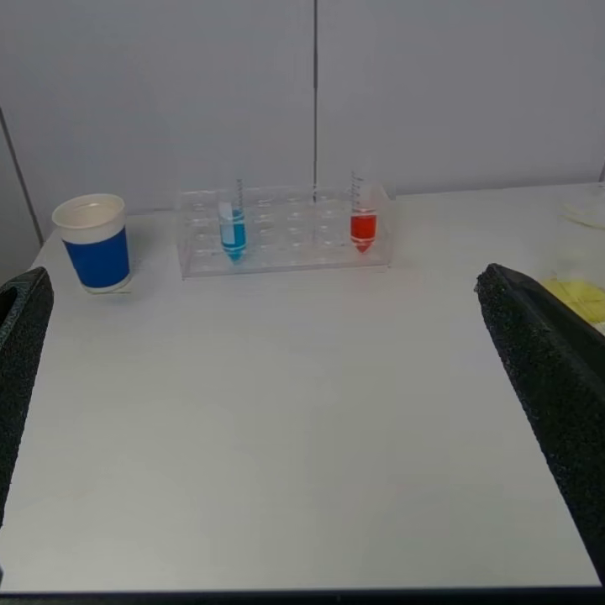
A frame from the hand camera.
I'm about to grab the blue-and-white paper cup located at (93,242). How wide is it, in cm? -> roughly 6.6 centimetres
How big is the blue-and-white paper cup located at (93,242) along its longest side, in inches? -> roughly 4.5 inches
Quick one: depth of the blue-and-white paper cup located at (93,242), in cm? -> roughly 57.5 centimetres
